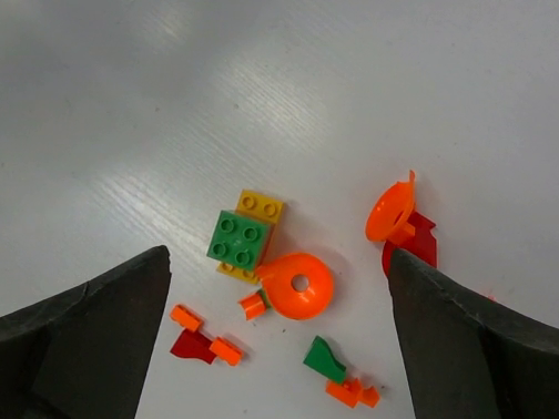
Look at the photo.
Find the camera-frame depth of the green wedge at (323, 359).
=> 31.5 centimetres
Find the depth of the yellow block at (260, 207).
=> 31.6 centimetres
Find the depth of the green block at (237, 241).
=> 28.0 centimetres
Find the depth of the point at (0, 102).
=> 36.7 centimetres
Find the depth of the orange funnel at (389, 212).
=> 30.9 centimetres
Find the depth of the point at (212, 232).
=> 34.1 centimetres
